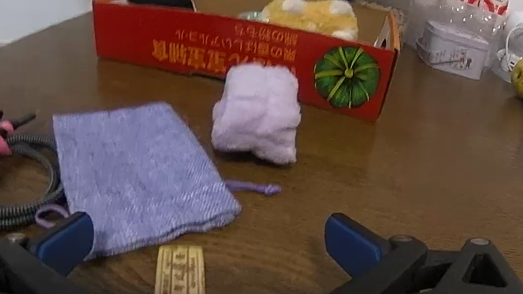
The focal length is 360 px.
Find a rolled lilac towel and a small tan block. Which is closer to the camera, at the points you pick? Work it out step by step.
Rolled lilac towel: pixel (257, 117), depth ≈ 21.7 cm
Small tan block: pixel (180, 272), depth ≈ 15.2 cm
Depths: 15.2 < 21.7
Closer to the camera: small tan block
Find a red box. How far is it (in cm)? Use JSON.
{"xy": [243, 54], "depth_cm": 32.6}
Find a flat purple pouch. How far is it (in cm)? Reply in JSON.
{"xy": [137, 173], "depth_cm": 21.9}
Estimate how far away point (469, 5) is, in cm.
45.9
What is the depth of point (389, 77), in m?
0.28
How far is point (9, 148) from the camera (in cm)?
22.8
